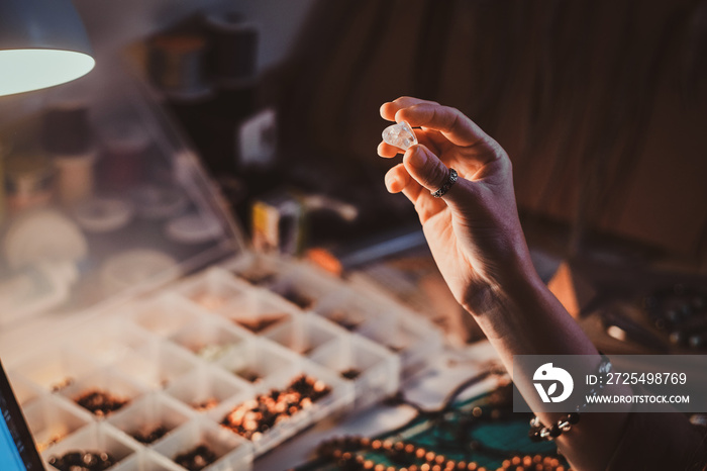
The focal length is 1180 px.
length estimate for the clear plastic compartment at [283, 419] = 10.0 cm
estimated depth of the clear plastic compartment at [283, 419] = 86.9 cm
